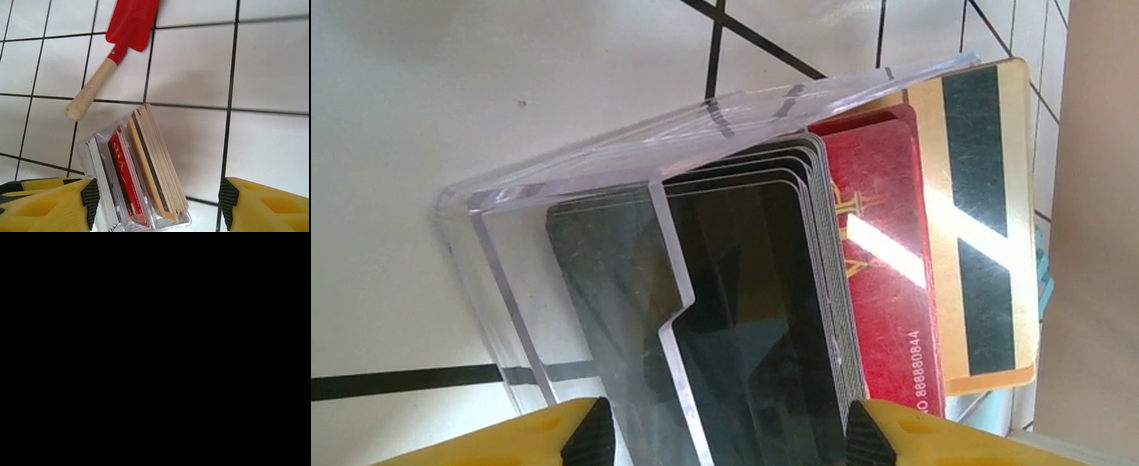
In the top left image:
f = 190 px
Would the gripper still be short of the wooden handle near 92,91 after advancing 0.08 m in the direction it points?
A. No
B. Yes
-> B.
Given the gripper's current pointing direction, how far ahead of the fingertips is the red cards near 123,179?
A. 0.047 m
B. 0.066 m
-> B.
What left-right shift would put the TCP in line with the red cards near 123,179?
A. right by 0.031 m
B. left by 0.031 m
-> B.
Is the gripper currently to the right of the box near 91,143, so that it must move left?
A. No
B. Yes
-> B.
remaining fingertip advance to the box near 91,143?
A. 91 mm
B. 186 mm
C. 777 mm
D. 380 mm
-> A.
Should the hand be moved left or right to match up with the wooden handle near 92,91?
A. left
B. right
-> A.
